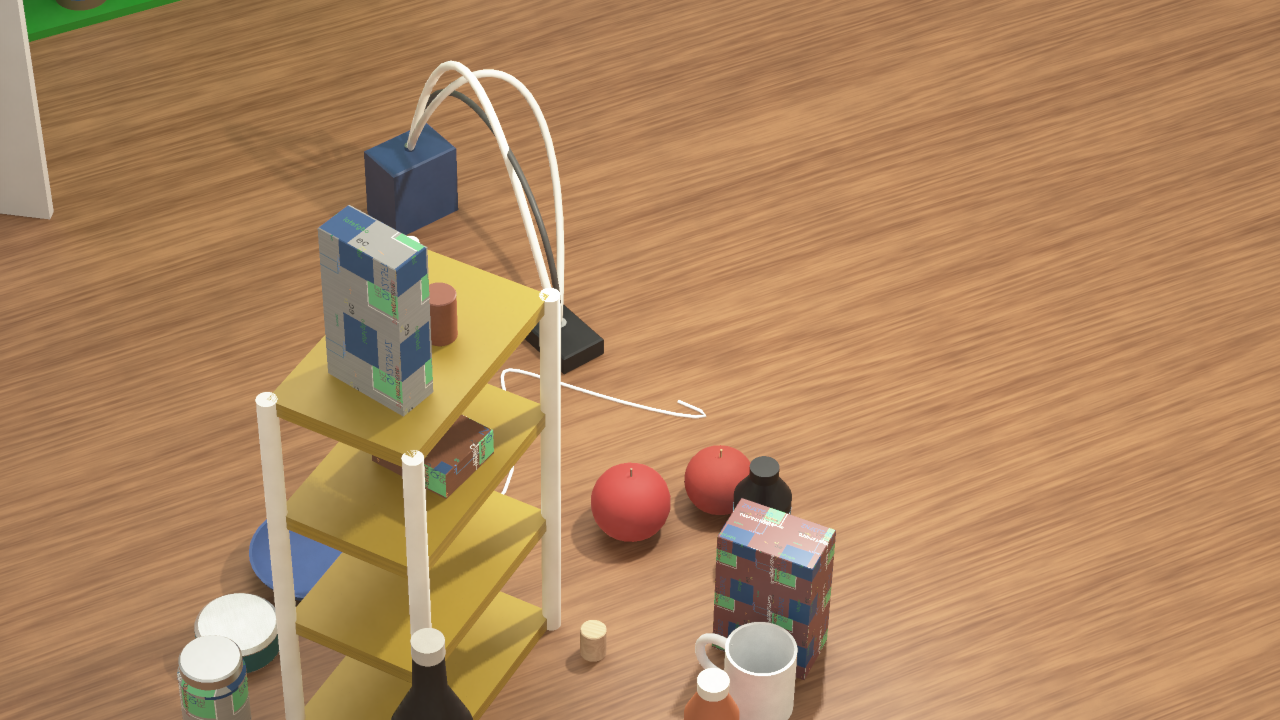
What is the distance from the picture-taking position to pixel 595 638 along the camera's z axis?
310.2cm

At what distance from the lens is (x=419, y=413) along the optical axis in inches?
107.96

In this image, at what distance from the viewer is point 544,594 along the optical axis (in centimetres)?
312.3

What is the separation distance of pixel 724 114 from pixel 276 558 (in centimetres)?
110.1

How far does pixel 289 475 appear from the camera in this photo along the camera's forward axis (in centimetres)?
331.1

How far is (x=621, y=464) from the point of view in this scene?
10.601 feet

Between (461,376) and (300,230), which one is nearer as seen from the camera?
(461,376)

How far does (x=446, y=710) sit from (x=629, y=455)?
617mm

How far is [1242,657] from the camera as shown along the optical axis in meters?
3.143

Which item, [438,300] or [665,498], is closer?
[438,300]

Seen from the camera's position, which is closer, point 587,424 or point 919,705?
point 919,705

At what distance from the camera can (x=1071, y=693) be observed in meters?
3.105

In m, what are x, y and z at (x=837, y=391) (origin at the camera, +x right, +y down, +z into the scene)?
(0.216, 0.034, 3.418)

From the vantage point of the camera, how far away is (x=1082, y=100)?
3.799 m

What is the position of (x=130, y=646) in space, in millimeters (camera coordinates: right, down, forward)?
(-510, 287, 3131)

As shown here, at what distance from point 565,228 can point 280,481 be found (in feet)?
2.861

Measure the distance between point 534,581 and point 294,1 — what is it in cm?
103.7
